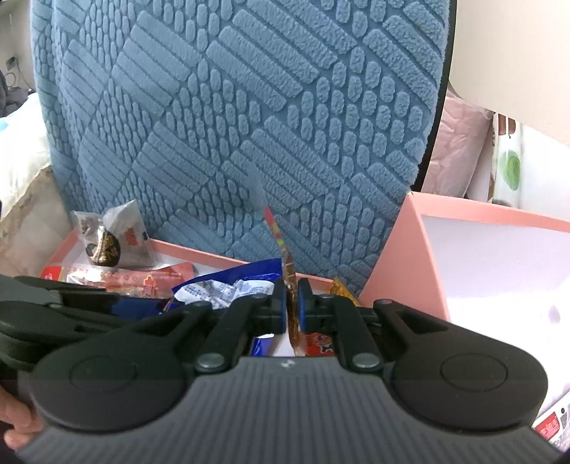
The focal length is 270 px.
Work out how far the spot at pixel (258,312) is from the camera's viewpoint. (Unit: cm) Answer in JSON.
Answer:
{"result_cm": 8.7}
What distance separates the spot at pixel (258,312) from the spot at pixel (195,238) (cm)? Answer in JSON.
Answer:
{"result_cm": 13.0}
Is the spot at pixel (195,238) less than 8 cm out from the lens? Answer in JSON.
Answer:
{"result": false}
